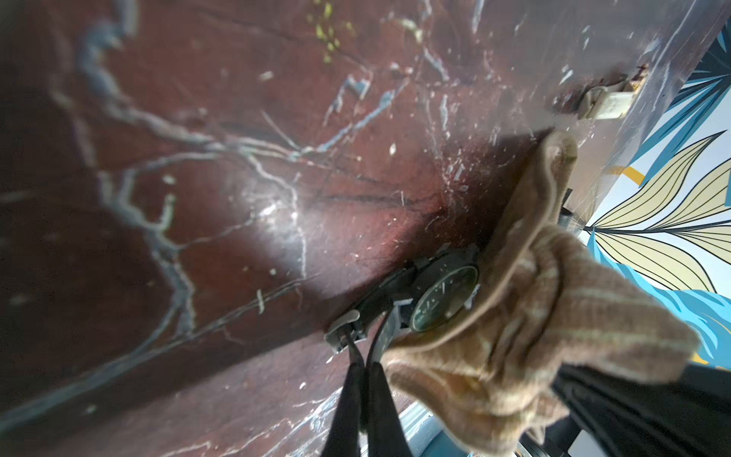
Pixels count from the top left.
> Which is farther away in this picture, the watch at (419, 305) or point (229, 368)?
That's the watch at (419, 305).
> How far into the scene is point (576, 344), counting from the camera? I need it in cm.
Roughly 9 centimeters from the viewpoint.
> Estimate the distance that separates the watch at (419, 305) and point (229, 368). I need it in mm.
Looks like 71 millimeters.
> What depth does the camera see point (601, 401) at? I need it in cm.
9 centimeters from the camera.
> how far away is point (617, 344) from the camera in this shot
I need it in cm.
Maybe 8 centimeters.
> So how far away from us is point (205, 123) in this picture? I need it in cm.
It's 5 centimeters away.
